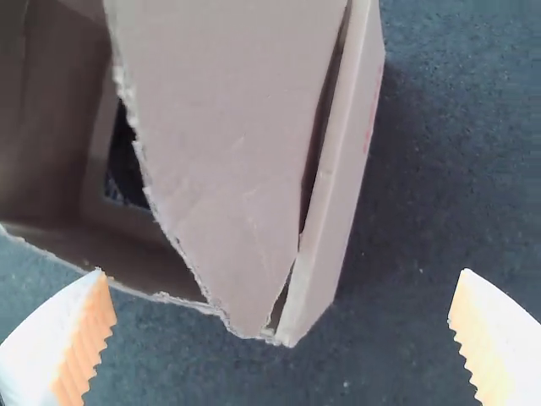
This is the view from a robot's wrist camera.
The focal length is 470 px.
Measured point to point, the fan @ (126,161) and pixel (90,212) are 40 mm apart.
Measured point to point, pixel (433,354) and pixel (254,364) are 95 mm apart.
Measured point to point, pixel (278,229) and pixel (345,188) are 55 mm apart.
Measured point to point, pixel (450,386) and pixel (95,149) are 245 mm apart.
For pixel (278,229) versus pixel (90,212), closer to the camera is pixel (278,229).
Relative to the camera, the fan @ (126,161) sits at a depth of 256 mm.
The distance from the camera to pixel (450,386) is 209 mm.
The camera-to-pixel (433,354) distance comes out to 213 mm.
